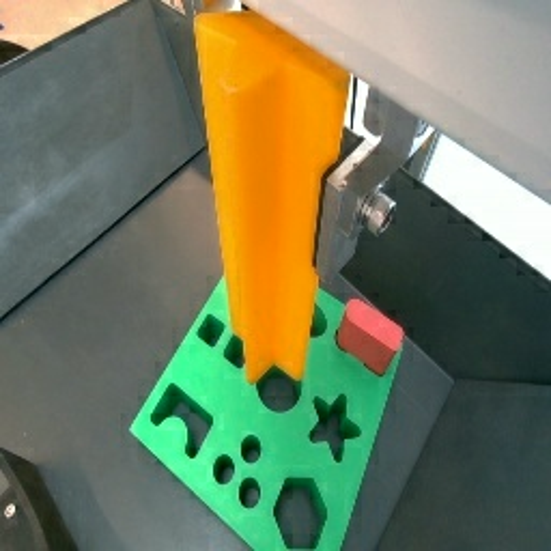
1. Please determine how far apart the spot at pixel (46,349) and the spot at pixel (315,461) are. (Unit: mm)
It's about 368mm.
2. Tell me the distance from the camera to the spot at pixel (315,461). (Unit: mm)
Somewhere near 347mm.
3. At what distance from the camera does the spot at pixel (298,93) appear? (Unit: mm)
106mm, roughly.
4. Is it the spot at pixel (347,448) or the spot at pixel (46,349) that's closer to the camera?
I'd say the spot at pixel (347,448).
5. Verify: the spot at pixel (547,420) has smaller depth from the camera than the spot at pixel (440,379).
Yes
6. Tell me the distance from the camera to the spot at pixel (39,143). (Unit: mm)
Around 483mm.
